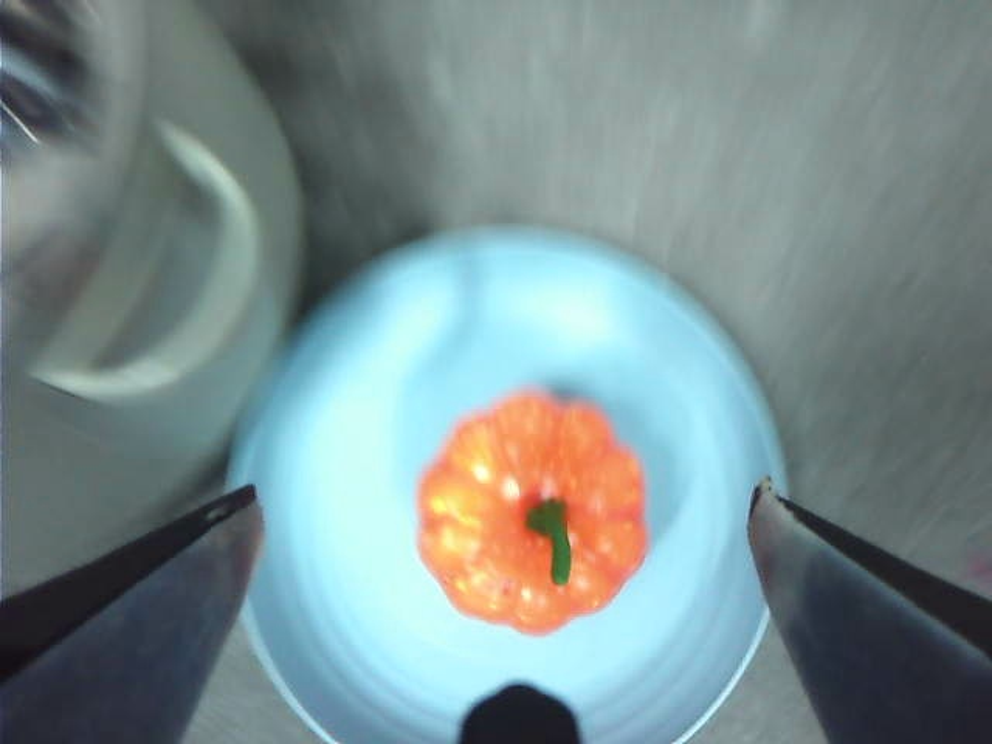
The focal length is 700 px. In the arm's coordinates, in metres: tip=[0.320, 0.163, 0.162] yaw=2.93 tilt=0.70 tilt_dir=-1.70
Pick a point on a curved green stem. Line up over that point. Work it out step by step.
Curved green stem: at (546, 518)
Where the gripper would land: (522, 544)
Gap right in the image ≈ 0.008 m
Gap up in the image ≈ 0.008 m
Image right, in the arm's axes = (cos(yaw), sin(yaw)) = (cos(2.93), sin(2.93)) = (-0.978, 0.210)
Image up, in the arm's axes = (-sin(yaw), cos(yaw)) = (-0.210, -0.978)
Move = gap right × image right + gap up × image up = 0.008 × (-0.978, 0.210) + 0.008 × (-0.210, -0.978) = (-0.010, -0.006) m
Goal = tip + move = (0.320, 0.163) + (-0.010, -0.006) = (0.310, 0.157) m
Distance to move = √((-0.010)² + (-0.006)²) = 0.012 m
Lined up before the move (within 0.02 m)? 0.012 < 0.02, so yes
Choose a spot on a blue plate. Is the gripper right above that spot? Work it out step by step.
Blue plate: at (462, 318)
Where the gripper would land: (522, 544)
Gap right in the image ≈ -0.028 m
Gap up in the image ≈ 0.095 m
Image right, in the arm's axes = (cos(yaw), sin(yaw)) = (cos(2.93), sin(2.93)) = (-0.978, 0.210)
Image up, in the arm's axes = (-sin(yaw), cos(yaw)) = (-0.210, -0.978)
Move = gap right × image right + gap up × image up = -0.028 × (-0.978, 0.210) + 0.095 × (-0.210, -0.978) = (0.007, -0.099) m
Goal = tip + move = (0.320, 0.163) + (0.007, -0.099) = (0.327, 0.064) m
Distance to move = √(0.007² + (-0.099)²) = 0.099 m
Lined up (within 0.02 m)? 0.099 ≥ 0.02, so no
